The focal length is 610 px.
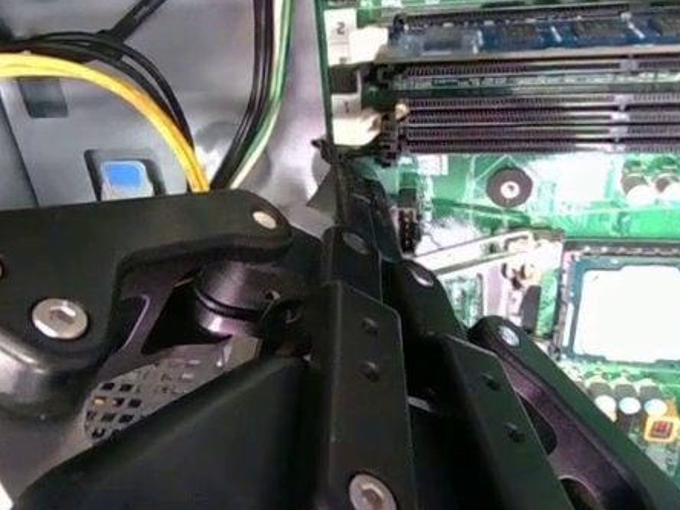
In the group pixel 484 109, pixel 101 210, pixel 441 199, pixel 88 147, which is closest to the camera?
pixel 101 210

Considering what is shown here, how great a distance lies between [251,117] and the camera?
0.524 feet

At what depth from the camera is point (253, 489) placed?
0.066 metres

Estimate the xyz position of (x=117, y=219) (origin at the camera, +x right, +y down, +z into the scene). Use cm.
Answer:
(-3.4, -0.5, 9.2)

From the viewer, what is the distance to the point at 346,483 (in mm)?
64

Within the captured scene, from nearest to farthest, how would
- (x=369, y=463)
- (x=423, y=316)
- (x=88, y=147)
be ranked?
(x=369, y=463)
(x=423, y=316)
(x=88, y=147)

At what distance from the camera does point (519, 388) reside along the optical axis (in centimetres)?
11.3

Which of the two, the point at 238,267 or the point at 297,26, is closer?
the point at 238,267

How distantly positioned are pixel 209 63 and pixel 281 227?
78 millimetres

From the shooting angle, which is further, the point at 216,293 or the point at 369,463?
the point at 216,293

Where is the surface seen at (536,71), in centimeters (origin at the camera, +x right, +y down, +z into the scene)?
(4.6, -4.3, 14.5)

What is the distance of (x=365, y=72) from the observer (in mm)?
140

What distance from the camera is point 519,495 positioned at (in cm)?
7.5

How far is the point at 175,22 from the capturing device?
6.51 inches

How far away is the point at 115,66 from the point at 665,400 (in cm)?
18.8

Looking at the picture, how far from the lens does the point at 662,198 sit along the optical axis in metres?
0.163

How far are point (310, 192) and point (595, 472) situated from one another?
115 millimetres

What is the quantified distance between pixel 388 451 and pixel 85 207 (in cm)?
5.7

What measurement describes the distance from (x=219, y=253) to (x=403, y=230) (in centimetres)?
8.2

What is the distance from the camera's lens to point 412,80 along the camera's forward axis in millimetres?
152

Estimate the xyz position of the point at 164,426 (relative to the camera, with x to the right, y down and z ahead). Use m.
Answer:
(-0.020, 0.019, 0.068)

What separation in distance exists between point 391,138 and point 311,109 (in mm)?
31

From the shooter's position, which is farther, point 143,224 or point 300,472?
point 143,224
